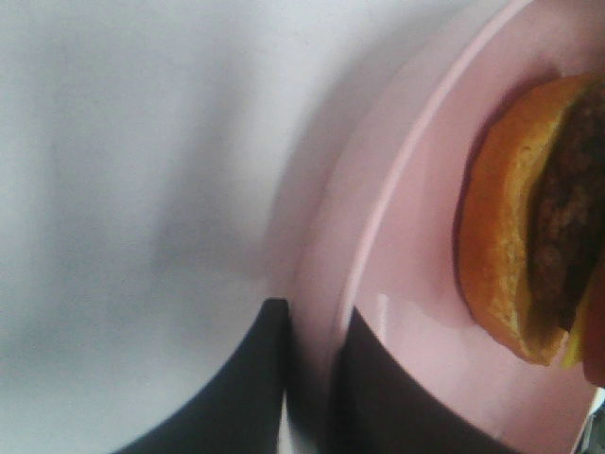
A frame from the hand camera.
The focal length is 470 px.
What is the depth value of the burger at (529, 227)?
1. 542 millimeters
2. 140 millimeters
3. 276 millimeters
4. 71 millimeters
2
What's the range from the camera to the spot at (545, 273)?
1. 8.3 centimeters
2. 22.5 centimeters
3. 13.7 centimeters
3
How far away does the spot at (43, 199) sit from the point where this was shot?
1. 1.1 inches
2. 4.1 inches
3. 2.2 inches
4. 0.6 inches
2
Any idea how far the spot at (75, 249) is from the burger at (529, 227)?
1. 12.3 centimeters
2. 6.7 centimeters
1
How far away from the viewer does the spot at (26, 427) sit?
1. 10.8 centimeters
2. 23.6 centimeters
1
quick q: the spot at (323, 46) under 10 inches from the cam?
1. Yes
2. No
1
